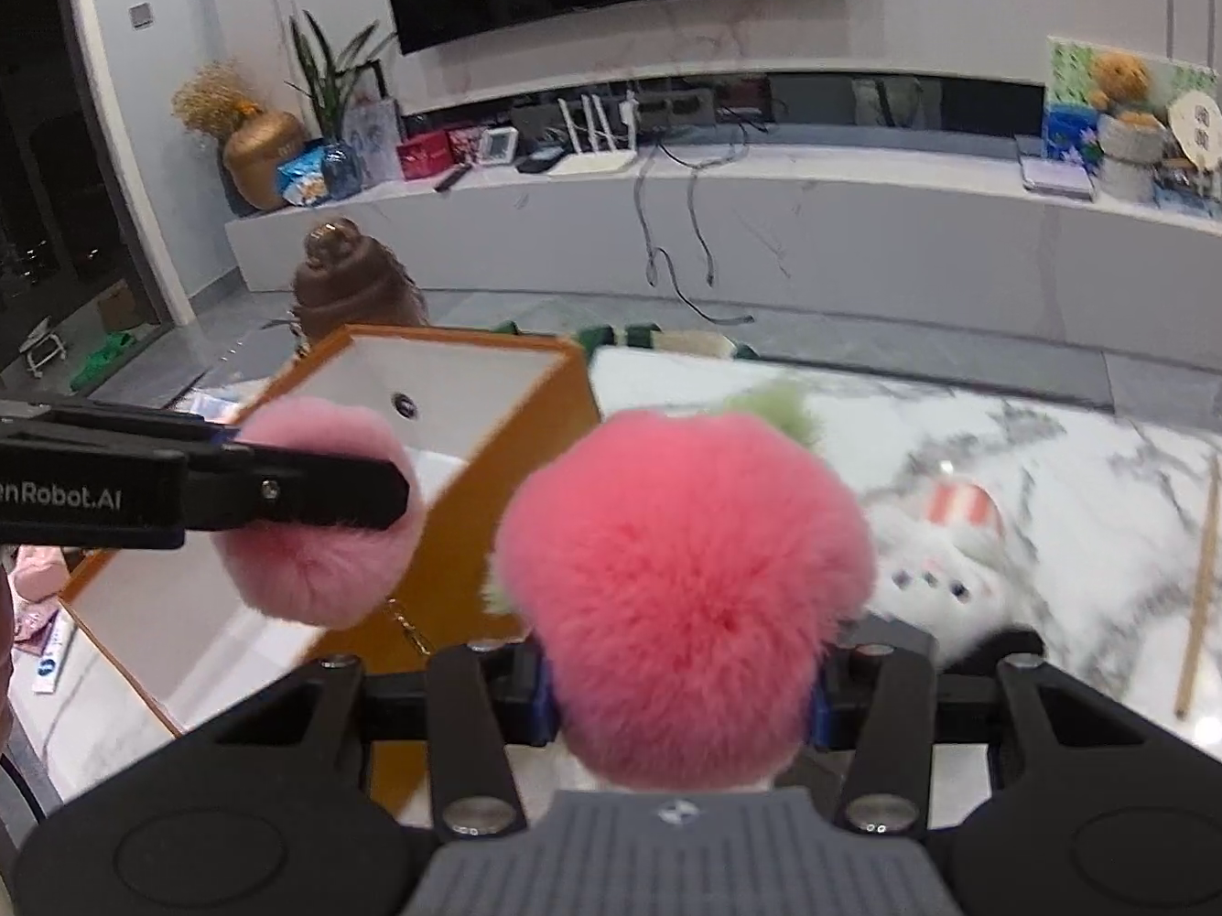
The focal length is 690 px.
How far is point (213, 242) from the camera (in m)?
2.17
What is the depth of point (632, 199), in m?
1.45
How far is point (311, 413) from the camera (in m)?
0.16
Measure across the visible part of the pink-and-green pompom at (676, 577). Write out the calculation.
Actual span ≈ 6.5 cm
Opposite edges: (589, 772), (750, 414)
Apparent span = √((750 - 589)² + (772 - 414)²) = 393 px
